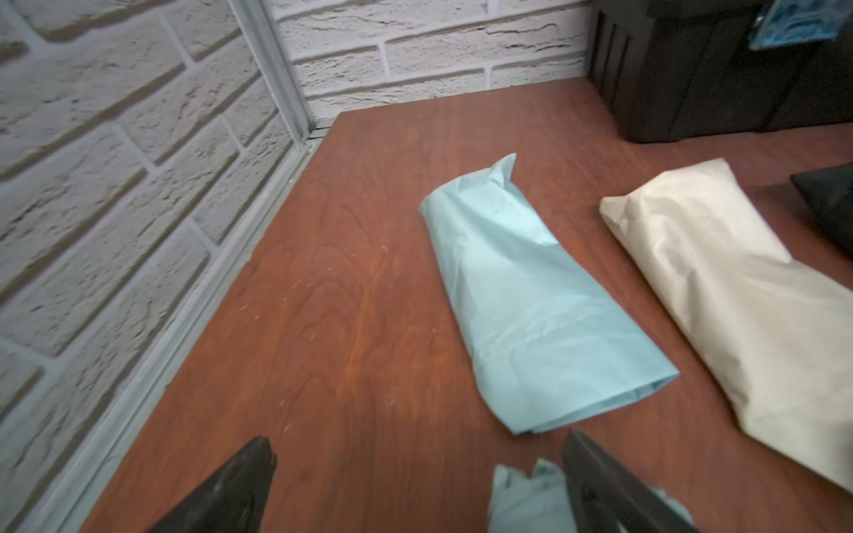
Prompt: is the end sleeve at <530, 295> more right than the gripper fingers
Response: yes

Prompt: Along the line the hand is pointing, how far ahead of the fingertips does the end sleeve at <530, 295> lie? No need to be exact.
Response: 0.07 metres

